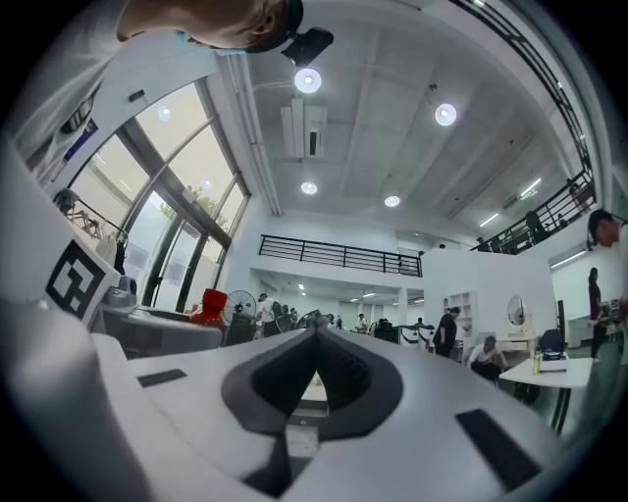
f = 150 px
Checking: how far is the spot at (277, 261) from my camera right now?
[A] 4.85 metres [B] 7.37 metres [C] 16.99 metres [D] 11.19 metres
A
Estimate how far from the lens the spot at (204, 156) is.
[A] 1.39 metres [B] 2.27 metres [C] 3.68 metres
B
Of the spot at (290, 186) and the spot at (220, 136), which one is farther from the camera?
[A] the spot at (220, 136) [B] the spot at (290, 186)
B
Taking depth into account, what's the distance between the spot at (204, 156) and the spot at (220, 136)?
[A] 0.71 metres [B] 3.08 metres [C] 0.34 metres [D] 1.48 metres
A
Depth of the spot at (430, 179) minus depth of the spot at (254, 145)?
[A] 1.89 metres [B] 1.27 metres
B
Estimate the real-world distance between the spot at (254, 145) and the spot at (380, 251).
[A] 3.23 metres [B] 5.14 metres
B
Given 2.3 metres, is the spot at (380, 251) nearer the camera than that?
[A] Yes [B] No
B
